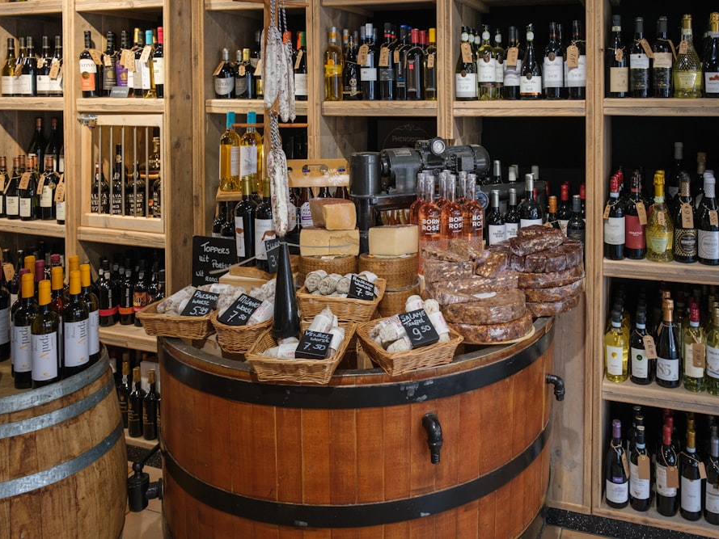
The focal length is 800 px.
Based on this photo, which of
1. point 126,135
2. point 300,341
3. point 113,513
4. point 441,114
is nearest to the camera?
point 300,341

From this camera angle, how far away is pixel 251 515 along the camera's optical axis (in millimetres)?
1946

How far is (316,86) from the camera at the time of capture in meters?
3.31

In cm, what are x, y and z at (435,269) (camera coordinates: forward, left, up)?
(227, -22, 0)

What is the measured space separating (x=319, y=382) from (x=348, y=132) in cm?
197

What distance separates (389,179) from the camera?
2489mm

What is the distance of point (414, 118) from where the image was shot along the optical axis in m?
3.57

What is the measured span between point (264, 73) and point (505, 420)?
122cm

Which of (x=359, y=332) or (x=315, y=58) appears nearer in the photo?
(x=359, y=332)

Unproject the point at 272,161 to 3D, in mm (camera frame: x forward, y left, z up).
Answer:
(2305, 248, 311)

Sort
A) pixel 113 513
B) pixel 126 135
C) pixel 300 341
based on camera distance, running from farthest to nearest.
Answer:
pixel 126 135 > pixel 113 513 > pixel 300 341

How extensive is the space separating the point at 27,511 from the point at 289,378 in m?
0.76

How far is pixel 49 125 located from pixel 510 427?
331 centimetres

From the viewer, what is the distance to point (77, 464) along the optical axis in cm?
207

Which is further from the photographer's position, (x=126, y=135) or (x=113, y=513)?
(x=126, y=135)

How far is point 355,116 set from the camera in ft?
11.9

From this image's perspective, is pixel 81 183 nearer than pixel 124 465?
No

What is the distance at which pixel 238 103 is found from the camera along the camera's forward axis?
3481 millimetres

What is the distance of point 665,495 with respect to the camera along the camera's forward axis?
116 inches

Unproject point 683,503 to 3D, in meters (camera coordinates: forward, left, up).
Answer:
(2.94, -1.20, -0.87)

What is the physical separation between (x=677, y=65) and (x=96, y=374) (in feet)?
7.19

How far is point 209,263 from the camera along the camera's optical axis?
292 centimetres

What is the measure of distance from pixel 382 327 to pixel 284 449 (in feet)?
1.21
